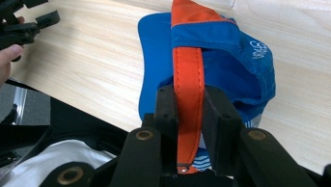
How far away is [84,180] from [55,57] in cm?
43.9

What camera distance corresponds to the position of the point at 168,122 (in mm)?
76

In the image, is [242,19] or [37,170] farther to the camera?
[37,170]

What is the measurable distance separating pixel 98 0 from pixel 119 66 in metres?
0.13

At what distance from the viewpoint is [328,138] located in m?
0.27

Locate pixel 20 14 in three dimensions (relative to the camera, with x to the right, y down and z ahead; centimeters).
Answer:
(-31.6, -17.2, 45.7)

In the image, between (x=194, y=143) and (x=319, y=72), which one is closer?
(x=194, y=143)

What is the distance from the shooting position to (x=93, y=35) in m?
0.39

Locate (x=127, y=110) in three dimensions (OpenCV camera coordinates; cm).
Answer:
(-6.7, 3.0, 37.9)

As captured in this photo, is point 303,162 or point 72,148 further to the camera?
point 72,148

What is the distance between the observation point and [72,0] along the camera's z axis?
40.2 cm

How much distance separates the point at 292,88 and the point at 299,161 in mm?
100

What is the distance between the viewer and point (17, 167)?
0.41 metres

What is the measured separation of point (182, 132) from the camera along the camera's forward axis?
11.3 centimetres

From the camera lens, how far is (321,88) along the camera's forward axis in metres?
0.27

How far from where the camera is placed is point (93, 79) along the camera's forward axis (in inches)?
15.82

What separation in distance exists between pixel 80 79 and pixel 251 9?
1.068ft
